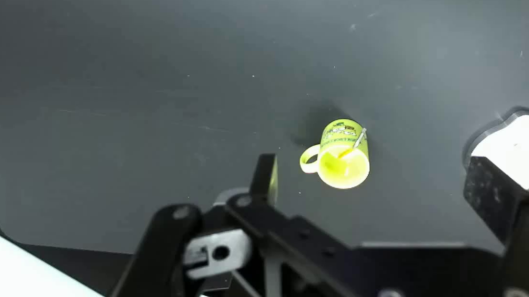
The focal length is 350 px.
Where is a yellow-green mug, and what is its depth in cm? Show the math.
Location: (343, 171)
Edge pixels: (321, 138), (365, 177)
Apparent size = sqrt((365 - 321)^2 + (177 - 138)^2) = 59 px
True size ≈ 10.0 cm
Depth = focal length * true size / apparent size = 350 * 10.0 / 59 = 59.3 cm
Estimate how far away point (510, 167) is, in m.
0.633
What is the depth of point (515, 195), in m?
0.126
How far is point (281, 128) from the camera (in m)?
0.671
